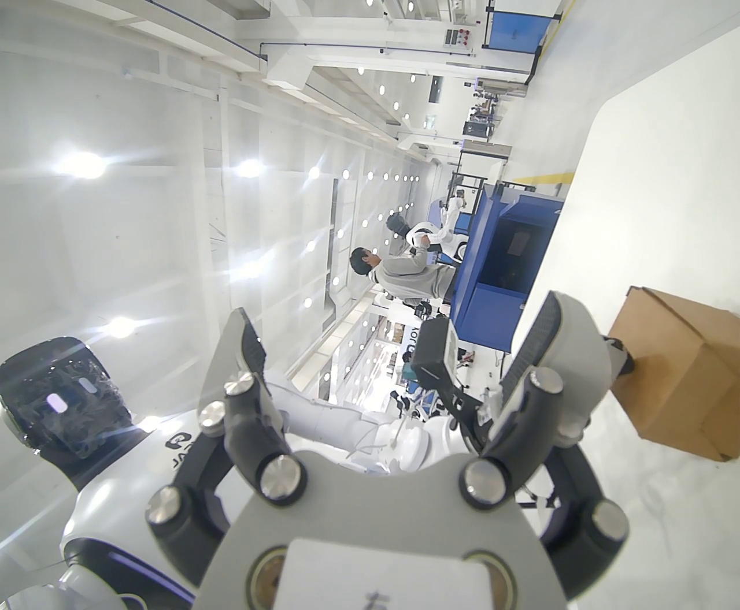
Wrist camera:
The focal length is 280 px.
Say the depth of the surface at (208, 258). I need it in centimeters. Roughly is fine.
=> approximately 377 cm
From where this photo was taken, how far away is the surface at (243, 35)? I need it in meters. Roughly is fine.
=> approximately 3.73 m
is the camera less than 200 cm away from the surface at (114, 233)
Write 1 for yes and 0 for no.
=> 0
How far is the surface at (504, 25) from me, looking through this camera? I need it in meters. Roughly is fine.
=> approximately 4.11 m
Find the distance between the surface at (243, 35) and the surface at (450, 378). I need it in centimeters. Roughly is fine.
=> approximately 553 cm
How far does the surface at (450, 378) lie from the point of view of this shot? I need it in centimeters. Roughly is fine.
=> approximately 23 cm
